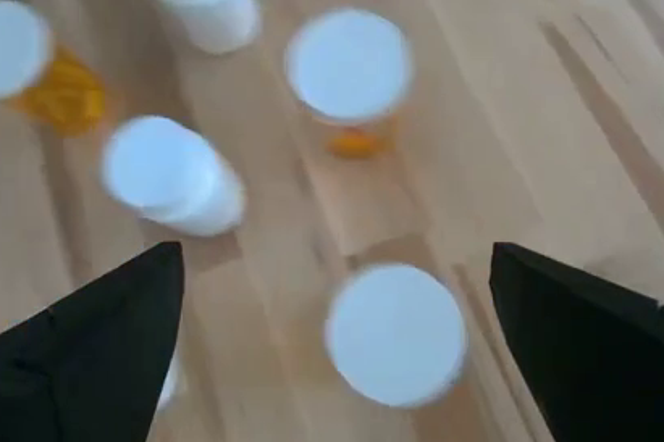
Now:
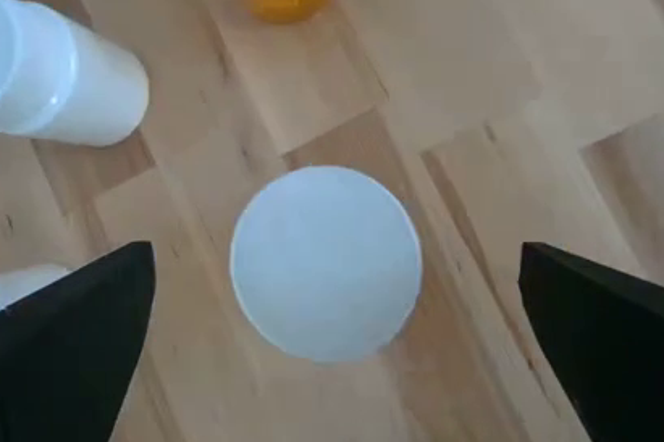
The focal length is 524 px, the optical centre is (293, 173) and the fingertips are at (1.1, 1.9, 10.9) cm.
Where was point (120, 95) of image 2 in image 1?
[229, 201]
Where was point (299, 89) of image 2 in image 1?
[362, 209]
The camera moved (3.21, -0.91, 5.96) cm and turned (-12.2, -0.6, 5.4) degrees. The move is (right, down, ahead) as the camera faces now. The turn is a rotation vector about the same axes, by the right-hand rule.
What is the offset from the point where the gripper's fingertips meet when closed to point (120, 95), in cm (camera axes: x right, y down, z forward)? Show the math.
Match in image 1: (229, 201)
Lens distortion: small
With the camera's turn undone = (229, 201) rotated by (12.2, 0.6, -5.4) degrees = (232, 95)
Disparity in x = 232 - 120 = 112 px
Pixels from centre = 232 - 293 = -61 px
Depth = (focal length * move right - pixels from centre * move ahead) / disparity = (524 * 3.21 - (-61) * 5.96) / 112 = (1682.04 - (-363.56)) / 112 = 2045.6 / 112 = 18.3 cm
Right of the camera = (x - centre x) * depth / focal length = (120 - 293) * 18.3 / 524 = -6.0 cm
Down from the camera = (y - centre y) * depth / focal length = (95 - 173) * 18.3 / 524 = -2.7 cm
Offset = (right, down, depth) - fingertips = (-6.0, -2.7, 18.3) - (1.1, 1.9, 10.9) = (-7.1, -4.6, 7.4) cm
Is that point where the fingertips would close? no
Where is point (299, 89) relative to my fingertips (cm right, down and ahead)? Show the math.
Match in image 1: (362, 209)
Lens distortion: small
With the camera's turn undone = (362, 209) rotated by (12.2, 0.6, -5.4) degrees = (366, 90)
Disparity in x = 366 - 299 = 67 px
Pixels from centre = 366 - 293 = 73 px
Depth = (focal length * move right - pixels from centre * move ahead) / disparity = (524 * 3.21 - 73 * 5.96) / 67 = (1682.04 - 435.08) / 67 = 1246.96 / 67 = 18.6 cm
Right of the camera = (x - centre x) * depth / focal length = (299 - 293) * 18.6 / 524 = 0.2 cm
Down from the camera = (y - centre y) * depth / focal length = (89 - 173) * 18.6 / 524 = -3.0 cm
Offset = (right, down, depth) - fingertips = (0.2, -3.0, 18.6) - (1.1, 1.9, 10.9) = (-0.9, -4.9, 7.7) cm
Is that point where the fingertips would close? no
